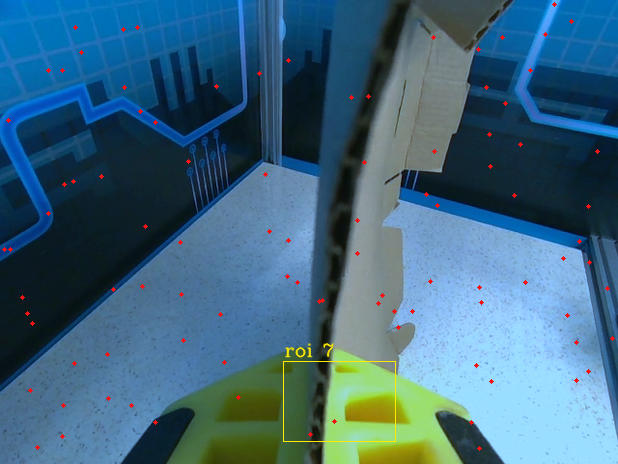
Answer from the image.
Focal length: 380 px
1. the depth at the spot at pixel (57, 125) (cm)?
It's about 45.2 centimeters away.
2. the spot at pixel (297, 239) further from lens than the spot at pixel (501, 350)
yes
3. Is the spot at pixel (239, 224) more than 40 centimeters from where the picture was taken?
yes
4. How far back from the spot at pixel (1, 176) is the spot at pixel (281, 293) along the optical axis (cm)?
My estimate is 18.9 centimeters.
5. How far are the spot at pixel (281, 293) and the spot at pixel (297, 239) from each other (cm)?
Straight line: 13.7 centimeters.
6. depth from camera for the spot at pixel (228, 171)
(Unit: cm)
Approximately 82.9 centimeters.
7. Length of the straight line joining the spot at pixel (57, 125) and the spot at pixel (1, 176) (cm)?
I'd say 8.6 centimeters.
